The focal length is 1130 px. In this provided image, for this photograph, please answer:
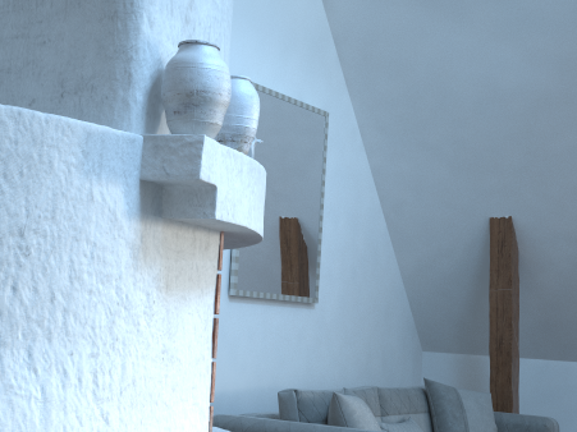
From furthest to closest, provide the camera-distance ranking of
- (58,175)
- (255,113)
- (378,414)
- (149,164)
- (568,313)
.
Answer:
1. (568,313)
2. (378,414)
3. (255,113)
4. (149,164)
5. (58,175)

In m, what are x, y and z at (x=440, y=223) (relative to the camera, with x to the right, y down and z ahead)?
(1.02, 0.05, 7.69)

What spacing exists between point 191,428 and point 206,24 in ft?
4.22

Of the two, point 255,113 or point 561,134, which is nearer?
point 255,113

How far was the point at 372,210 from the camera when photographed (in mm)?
7721

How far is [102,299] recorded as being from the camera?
309cm

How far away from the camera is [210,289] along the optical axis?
12.0ft

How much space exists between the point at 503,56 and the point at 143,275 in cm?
407

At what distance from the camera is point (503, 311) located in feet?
24.5

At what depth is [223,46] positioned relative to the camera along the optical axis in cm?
387

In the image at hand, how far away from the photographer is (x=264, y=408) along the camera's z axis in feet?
21.3

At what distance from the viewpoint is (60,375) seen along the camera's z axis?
2.93m

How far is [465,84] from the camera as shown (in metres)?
7.01

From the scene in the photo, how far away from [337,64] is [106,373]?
4490 millimetres

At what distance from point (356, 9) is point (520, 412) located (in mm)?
3080

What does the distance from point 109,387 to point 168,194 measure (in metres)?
0.61

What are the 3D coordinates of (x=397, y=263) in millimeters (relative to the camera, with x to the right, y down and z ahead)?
(766, 342, 8065)

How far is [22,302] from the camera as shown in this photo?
288 cm

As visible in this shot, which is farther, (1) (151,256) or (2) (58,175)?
(1) (151,256)

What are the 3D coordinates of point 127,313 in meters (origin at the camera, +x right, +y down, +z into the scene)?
(-0.45, 0.28, 3.17)

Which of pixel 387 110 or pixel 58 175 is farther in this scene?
pixel 387 110

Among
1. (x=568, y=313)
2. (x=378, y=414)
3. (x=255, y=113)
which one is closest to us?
(x=255, y=113)

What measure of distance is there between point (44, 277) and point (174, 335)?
586mm
